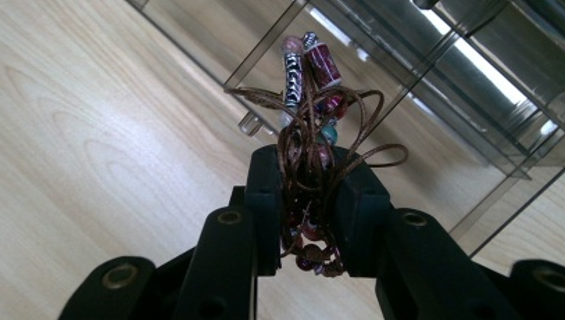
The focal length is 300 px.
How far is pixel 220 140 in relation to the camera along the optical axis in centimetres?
20.1

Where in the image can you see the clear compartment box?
(428, 97)

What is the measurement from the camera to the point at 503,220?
19.8cm

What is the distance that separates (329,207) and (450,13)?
0.606 feet

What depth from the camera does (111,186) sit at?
202 mm

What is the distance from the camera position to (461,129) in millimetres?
198

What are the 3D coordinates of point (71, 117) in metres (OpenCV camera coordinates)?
(-0.144, -0.029, 0.203)

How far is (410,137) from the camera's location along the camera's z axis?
198 millimetres

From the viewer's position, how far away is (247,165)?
0.657 ft

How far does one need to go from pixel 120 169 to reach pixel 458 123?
22.7 centimetres

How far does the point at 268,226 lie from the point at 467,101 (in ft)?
0.602

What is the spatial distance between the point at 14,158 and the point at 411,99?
272mm

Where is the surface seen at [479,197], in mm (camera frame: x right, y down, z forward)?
(129, 25, 198)

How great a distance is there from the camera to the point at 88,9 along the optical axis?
203mm

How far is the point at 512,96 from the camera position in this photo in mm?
196
